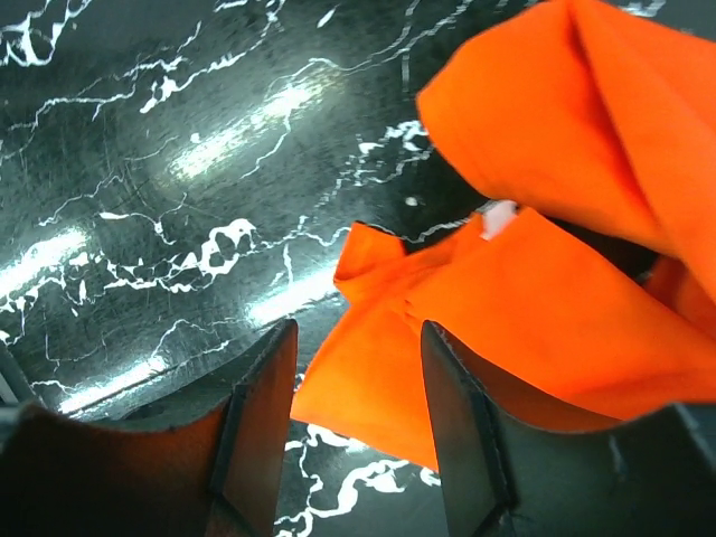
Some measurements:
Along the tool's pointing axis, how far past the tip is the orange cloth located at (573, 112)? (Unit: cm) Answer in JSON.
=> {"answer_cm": 8.7}
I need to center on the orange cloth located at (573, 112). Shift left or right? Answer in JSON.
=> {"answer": "right"}
